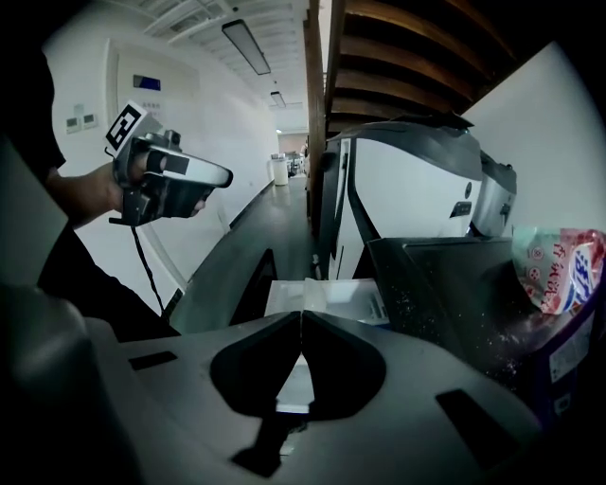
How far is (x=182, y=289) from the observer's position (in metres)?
1.140

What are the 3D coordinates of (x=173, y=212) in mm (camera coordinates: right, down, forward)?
(-190, -43, 169)

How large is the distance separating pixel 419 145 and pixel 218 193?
2.190 metres

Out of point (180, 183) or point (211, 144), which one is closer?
point (180, 183)

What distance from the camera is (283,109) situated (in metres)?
3.182

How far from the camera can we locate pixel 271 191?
3.615m

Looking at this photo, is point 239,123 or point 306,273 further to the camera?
point 239,123

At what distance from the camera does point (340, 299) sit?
0.720 ft

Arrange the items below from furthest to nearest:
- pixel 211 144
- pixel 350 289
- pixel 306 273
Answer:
pixel 211 144 > pixel 306 273 > pixel 350 289

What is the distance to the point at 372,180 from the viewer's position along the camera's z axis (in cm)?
39.5

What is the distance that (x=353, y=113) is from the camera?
992 mm

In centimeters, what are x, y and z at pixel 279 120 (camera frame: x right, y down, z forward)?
(-64.0, -360.1, 349.0)

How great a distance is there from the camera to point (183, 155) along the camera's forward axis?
116 mm

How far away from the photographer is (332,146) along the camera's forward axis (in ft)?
1.875

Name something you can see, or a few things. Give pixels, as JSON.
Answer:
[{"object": "drawer", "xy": [326, 296]}]

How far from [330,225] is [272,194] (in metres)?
3.016

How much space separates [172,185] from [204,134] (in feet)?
6.888

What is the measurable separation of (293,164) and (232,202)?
3143 mm
